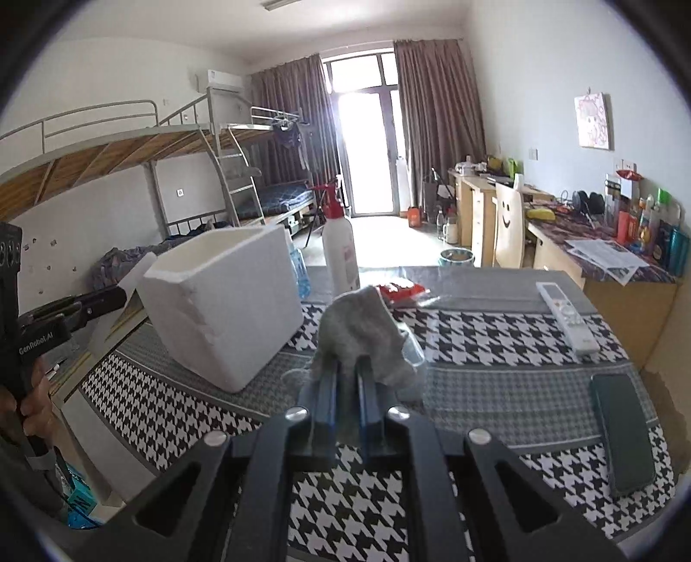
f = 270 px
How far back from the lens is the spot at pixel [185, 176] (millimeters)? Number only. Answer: 2469
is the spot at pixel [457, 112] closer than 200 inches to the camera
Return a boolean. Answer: True
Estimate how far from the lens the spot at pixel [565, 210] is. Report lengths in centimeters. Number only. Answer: 86.2
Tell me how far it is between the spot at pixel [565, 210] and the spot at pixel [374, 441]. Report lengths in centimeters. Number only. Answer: 135.5
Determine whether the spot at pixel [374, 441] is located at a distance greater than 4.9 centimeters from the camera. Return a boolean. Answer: True
